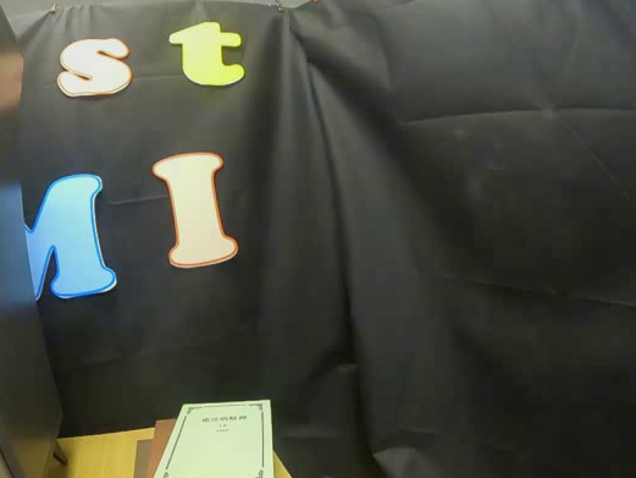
The actual distance between the spot at (x=142, y=433) and the spot at (x=206, y=366) is close to 227 mm.
The depth of the spot at (x=381, y=105) is 797 mm.
The spot at (x=116, y=388) sits 697 mm from the camera.
Looking through the camera, the spot at (x=206, y=366) is about 798 mm away.
In camera coordinates, the spot at (x=516, y=245) has a depth of 616 mm.
